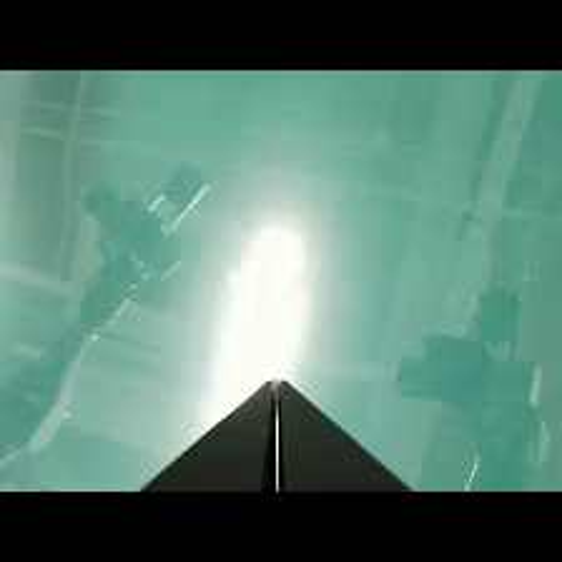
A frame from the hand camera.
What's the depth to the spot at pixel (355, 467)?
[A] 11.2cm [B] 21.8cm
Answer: A
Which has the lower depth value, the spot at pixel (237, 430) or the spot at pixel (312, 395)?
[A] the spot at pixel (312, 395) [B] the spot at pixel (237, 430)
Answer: B
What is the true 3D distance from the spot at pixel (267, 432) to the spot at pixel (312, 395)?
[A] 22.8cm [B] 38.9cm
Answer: A
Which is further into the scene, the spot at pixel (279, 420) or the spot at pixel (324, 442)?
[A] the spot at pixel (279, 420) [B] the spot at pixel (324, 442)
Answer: A
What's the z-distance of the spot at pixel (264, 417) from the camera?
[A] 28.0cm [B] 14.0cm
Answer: B
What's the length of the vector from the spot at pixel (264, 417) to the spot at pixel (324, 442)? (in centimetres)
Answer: 2.1cm
